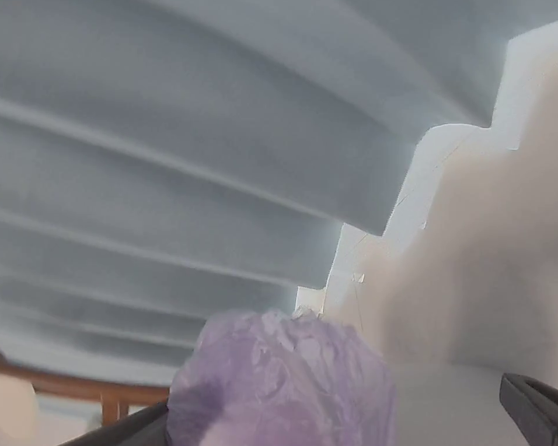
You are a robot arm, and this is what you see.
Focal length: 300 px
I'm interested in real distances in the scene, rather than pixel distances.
The distance from point x=412, y=81 to point x=282, y=290 is 49.7 cm.
Point x=412, y=81 is at a depth of 29.4 cm.
In the real scene, point x=494, y=169 and point x=240, y=148 are separated by 29.4 cm, point to point.
Behind point x=180, y=53, at a greater camera distance, sits point x=282, y=290, by 35.9 cm.
